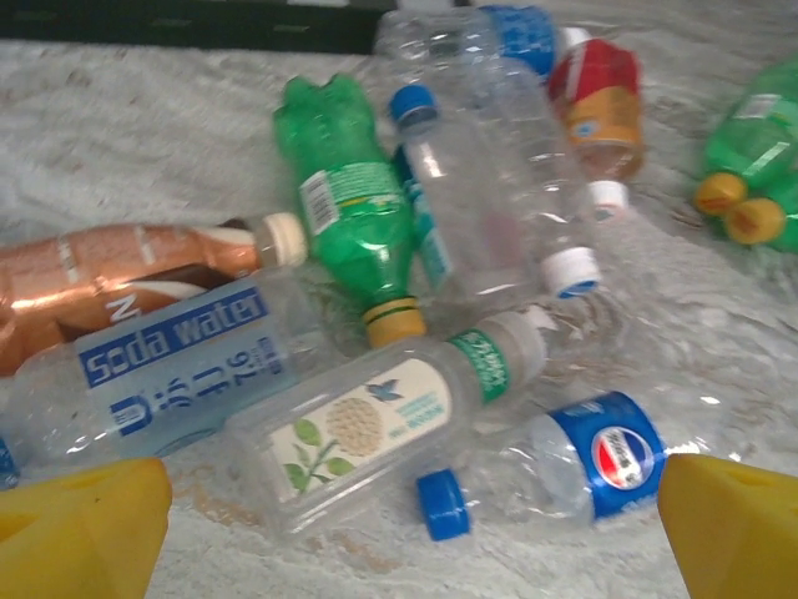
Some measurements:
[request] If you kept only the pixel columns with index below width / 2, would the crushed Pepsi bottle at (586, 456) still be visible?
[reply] no
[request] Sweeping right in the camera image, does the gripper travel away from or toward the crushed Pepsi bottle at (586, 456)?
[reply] toward
